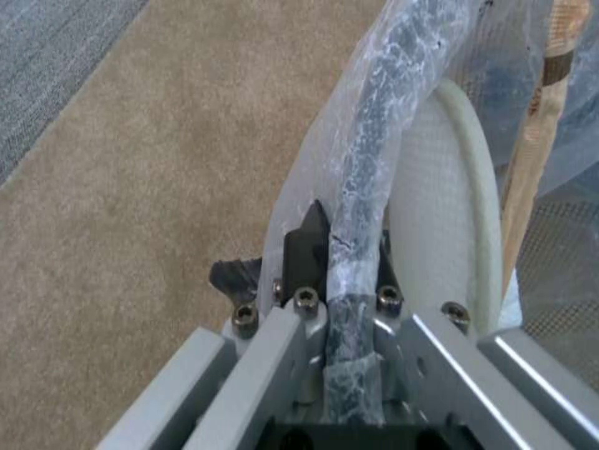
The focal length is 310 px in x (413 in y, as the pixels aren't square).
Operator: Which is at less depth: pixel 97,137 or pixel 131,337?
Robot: pixel 131,337
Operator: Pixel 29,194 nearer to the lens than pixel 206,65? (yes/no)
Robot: yes
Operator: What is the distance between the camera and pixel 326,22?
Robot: 672 mm
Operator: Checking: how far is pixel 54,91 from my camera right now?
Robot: 473 mm
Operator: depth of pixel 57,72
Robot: 491 mm
